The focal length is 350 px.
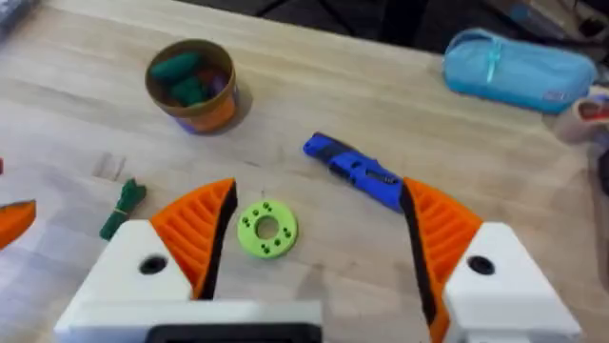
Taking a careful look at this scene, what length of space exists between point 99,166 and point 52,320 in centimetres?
24.2

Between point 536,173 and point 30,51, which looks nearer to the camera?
point 536,173

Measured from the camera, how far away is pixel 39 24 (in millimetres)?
712

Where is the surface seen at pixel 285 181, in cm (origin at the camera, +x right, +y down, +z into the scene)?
(-3.8, 2.5, 58.3)

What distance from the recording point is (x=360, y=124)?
2.054ft

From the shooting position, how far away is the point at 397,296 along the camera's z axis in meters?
0.510

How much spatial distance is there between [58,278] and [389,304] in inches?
19.55

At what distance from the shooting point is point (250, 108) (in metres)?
0.639

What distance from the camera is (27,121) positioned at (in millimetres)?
628

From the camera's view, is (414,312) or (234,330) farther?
(414,312)

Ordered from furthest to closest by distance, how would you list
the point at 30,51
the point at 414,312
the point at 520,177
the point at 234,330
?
the point at 30,51
the point at 520,177
the point at 414,312
the point at 234,330

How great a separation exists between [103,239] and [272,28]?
498 mm

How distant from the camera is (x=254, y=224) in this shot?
0.534m

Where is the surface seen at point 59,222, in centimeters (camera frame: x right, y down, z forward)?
(-40.0, 9.0, 55.8)

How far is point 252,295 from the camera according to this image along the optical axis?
0.513m

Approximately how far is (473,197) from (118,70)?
0.685m

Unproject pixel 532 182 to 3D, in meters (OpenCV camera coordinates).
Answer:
(0.374, 0.027, 0.581)

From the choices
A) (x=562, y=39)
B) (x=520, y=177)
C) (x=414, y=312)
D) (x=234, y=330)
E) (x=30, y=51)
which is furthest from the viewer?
(x=562, y=39)

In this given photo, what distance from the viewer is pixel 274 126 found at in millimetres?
624

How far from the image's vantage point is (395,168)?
0.592 m

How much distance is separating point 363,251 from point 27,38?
0.775 metres

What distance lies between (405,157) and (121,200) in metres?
0.466

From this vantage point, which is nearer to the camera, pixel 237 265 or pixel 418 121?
pixel 237 265
